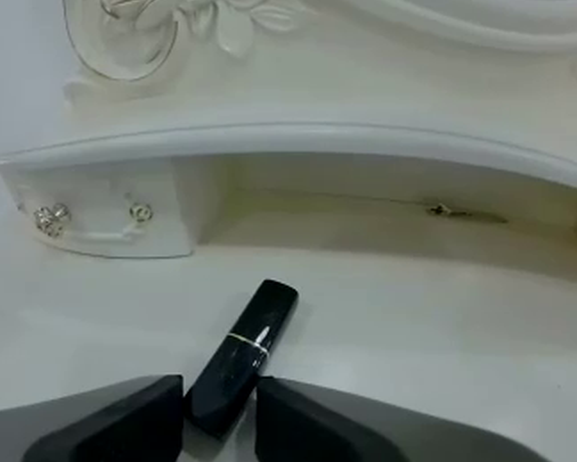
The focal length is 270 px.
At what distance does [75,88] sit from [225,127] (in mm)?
224

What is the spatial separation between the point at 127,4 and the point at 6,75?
220mm

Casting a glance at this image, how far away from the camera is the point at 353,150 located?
11.3 cm

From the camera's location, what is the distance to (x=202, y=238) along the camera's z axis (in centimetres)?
18.5

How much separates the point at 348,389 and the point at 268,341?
0.04 metres

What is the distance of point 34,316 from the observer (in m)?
0.12

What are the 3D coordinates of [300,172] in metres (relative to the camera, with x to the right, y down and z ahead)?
(0.011, -0.052, 0.240)

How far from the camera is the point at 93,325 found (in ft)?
0.39

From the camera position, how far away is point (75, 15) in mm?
156

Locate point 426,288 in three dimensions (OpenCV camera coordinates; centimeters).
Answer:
(8.6, 3.4, 16.3)

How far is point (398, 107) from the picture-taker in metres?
0.20

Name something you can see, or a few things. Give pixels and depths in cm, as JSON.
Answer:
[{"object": "black lipstick tube", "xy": [243, 348], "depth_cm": 11.2}, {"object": "small closed drawer", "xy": [93, 222], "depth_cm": 14.5}]

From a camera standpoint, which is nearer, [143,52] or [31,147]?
[31,147]

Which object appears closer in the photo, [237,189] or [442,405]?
[442,405]

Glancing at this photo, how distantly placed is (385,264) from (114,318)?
0.563ft

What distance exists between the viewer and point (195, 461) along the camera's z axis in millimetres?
78

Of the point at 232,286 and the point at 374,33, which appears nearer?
the point at 232,286

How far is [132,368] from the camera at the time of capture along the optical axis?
10.5 cm
